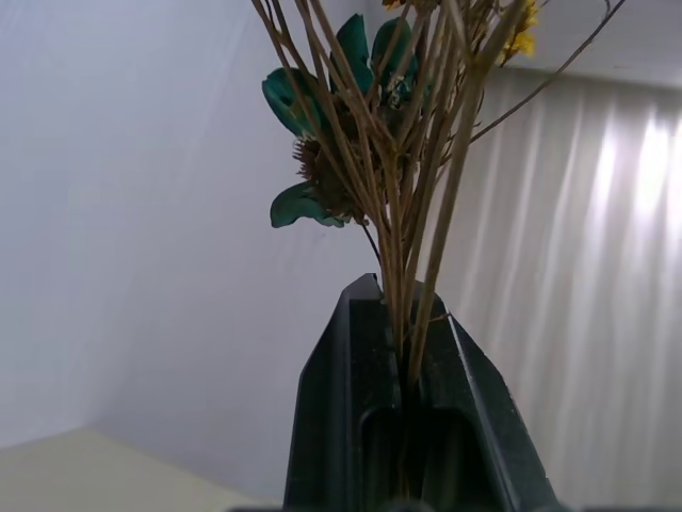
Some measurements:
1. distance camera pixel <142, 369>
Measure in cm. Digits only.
88.5
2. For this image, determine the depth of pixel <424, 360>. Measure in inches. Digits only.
2.5
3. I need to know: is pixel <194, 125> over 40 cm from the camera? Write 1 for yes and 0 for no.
1
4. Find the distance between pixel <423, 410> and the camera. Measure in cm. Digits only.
5.9
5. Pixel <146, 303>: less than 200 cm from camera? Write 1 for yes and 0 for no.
1
